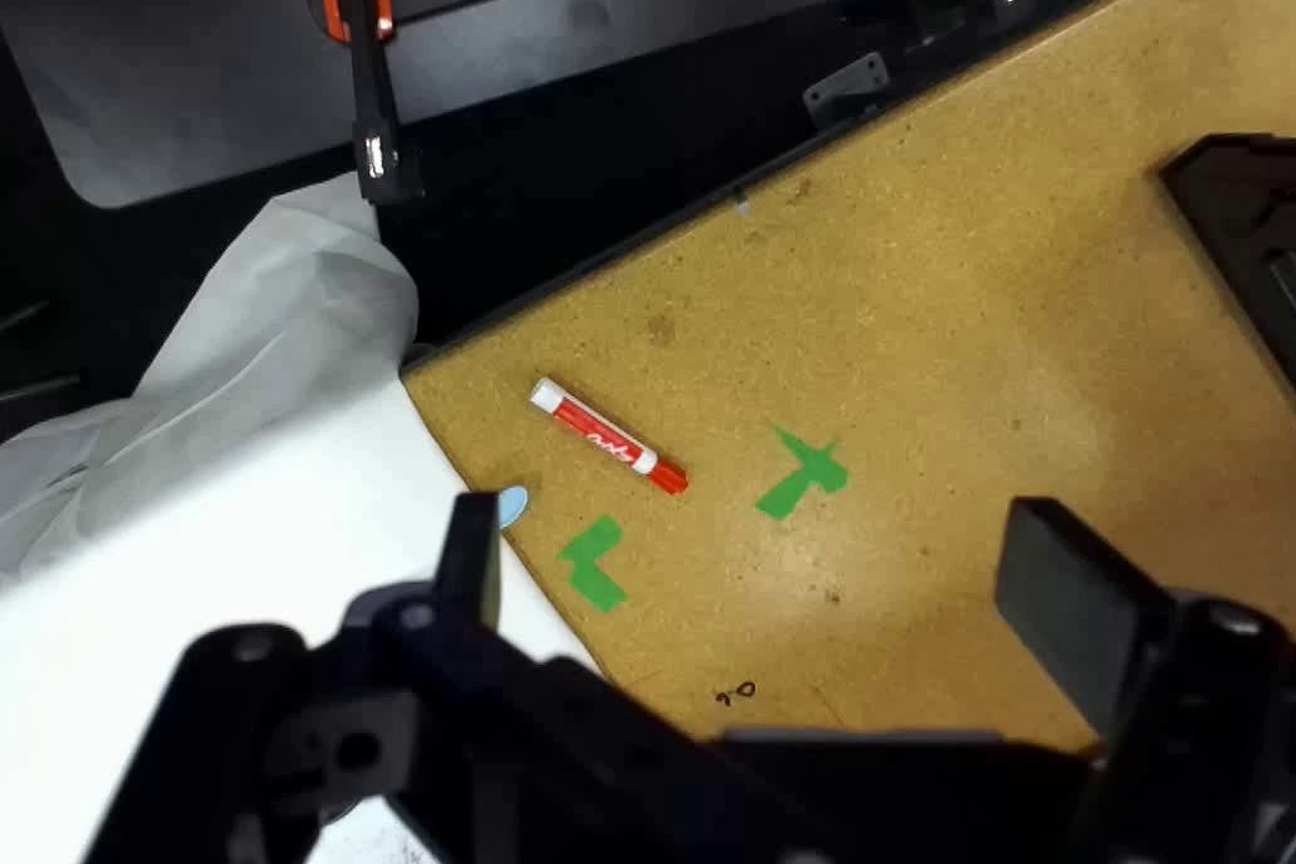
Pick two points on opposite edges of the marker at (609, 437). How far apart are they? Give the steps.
Real span ≈ 11.9 cm
Edges: (534, 387), (685, 488)
Apparent span = √((685 − 534)² + (488 − 387)²) = 182 px
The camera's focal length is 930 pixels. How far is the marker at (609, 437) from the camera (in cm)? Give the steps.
Depth = focal length × real span ÷ apparent span = 930 × 11.9 ÷ 182 = 60.8 cm
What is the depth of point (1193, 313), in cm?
60.6
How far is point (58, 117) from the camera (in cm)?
44.0
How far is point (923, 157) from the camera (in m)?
0.560
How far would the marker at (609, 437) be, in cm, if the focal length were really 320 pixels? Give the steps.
Depth = focal length × real span ÷ apparent span = 320 × 11.9 ÷ 182 = 20.9 cm
